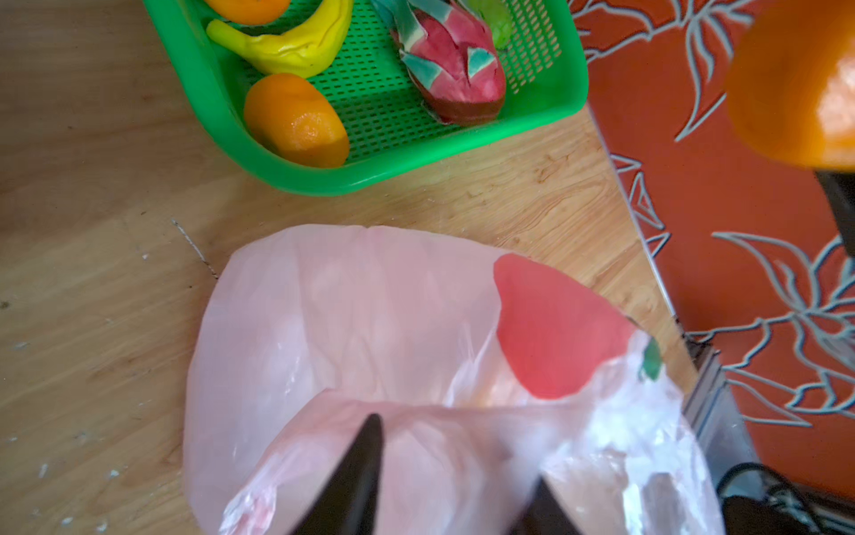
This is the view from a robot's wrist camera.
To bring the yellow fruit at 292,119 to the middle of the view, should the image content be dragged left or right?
right
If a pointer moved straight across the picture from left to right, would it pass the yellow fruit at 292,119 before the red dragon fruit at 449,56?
yes
